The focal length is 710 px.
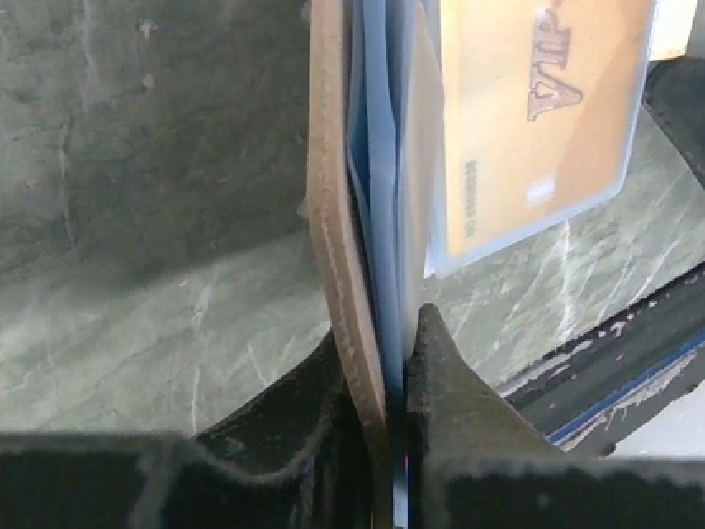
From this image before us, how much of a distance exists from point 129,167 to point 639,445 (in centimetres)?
37.8

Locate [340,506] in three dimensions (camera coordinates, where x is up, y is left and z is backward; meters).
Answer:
(-0.024, 0.001, -0.072)

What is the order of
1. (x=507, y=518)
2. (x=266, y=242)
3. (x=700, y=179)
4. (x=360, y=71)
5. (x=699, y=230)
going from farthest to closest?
1. (x=699, y=230)
2. (x=700, y=179)
3. (x=266, y=242)
4. (x=360, y=71)
5. (x=507, y=518)

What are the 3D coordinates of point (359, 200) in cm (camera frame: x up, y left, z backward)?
(0.9, -0.1, -10.4)

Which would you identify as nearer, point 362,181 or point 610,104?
point 362,181

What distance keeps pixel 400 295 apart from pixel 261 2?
5.6 centimetres

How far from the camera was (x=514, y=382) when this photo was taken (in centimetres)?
27.1

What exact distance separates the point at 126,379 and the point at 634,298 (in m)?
0.210

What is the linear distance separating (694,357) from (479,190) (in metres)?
0.260

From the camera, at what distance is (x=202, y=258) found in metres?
0.151

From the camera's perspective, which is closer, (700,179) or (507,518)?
(507,518)

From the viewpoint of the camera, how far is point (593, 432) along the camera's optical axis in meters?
0.339

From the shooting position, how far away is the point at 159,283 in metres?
0.148

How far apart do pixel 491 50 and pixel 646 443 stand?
355 millimetres

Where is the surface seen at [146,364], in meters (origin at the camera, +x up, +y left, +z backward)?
(-0.021, 0.044, -0.160)

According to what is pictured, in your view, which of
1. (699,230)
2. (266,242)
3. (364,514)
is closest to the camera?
(364,514)

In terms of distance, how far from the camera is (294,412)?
89 mm

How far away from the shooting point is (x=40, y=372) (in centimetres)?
14.7

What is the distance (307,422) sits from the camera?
0.086 metres

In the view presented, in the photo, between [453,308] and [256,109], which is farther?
[453,308]

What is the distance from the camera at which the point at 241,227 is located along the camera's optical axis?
0.496ft

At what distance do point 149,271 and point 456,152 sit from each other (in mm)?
69

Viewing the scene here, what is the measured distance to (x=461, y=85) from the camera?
144mm
